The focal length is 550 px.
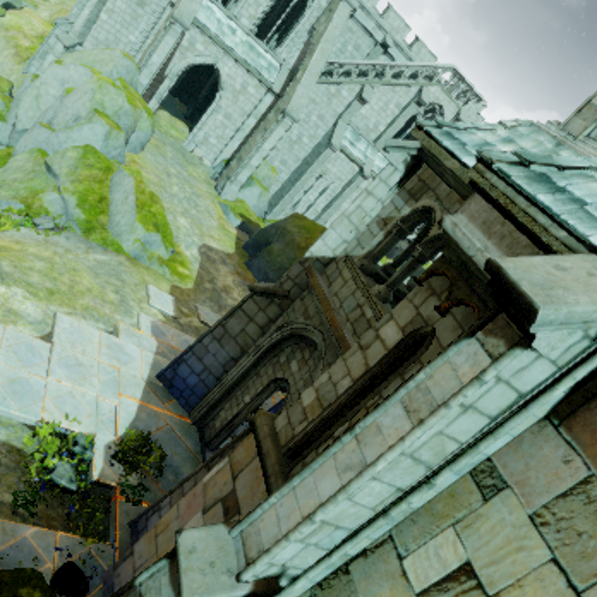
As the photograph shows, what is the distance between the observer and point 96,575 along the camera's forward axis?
8739 mm

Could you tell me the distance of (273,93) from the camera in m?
32.1

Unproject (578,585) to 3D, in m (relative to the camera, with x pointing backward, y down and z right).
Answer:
(-4.00, 2.10, 2.03)

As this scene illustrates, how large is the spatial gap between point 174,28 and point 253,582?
2550cm

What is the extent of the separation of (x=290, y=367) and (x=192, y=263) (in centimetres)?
1090

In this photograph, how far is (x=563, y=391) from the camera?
4.62 metres

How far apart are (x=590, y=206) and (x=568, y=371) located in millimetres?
1685

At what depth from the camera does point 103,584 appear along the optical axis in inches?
342

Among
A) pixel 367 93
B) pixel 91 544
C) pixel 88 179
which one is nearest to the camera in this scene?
pixel 91 544

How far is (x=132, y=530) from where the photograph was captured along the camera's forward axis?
9.69 m

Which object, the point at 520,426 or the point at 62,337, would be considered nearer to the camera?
the point at 520,426

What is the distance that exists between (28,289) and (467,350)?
38.1 feet

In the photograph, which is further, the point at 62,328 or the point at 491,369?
the point at 62,328

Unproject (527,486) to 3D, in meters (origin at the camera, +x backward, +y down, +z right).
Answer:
(-4.59, 1.57, 1.89)

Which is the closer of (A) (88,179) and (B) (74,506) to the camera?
(B) (74,506)

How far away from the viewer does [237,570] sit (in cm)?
550

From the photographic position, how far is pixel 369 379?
258 inches

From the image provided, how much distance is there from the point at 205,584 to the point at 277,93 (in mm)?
30214

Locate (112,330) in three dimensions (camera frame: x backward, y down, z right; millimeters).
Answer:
(-14243, 868, -4945)

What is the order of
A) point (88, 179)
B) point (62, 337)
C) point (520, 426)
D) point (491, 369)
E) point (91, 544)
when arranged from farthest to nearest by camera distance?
point (88, 179) > point (62, 337) > point (91, 544) > point (520, 426) > point (491, 369)

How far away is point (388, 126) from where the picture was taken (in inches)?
1449

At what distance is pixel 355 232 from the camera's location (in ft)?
38.3

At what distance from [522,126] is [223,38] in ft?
77.4
